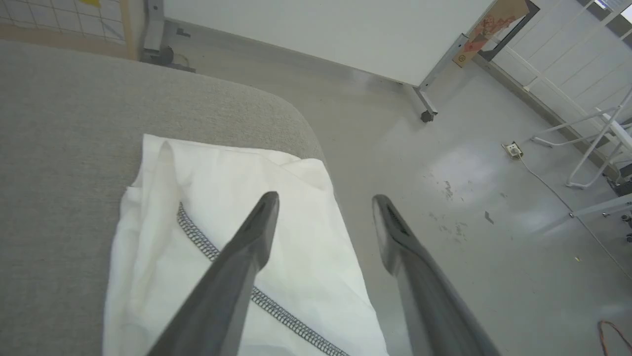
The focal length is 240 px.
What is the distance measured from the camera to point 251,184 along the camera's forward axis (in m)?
0.209

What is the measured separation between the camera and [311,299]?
19.3 centimetres

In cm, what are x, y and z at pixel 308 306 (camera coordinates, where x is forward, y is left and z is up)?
(18.9, 0.6, -10.0)

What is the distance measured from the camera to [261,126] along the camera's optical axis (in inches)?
12.15

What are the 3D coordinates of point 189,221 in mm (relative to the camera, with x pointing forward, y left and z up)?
(168, 88, -30)

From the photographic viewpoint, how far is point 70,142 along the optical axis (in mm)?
193

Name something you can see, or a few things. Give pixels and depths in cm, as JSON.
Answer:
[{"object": "garment", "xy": [148, 247], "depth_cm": 15.5}]

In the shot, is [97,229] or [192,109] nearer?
[97,229]

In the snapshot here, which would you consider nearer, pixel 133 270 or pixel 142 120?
pixel 133 270

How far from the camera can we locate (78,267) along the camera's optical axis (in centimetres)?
14.9

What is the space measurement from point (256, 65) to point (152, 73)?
2.693 feet

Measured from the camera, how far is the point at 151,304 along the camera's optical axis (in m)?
0.150

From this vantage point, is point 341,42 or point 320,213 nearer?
point 320,213

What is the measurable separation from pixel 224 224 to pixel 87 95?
0.201 meters

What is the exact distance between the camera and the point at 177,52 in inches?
34.93

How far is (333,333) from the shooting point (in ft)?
0.613

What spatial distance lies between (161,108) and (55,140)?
0.093 metres

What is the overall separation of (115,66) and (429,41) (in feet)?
3.842
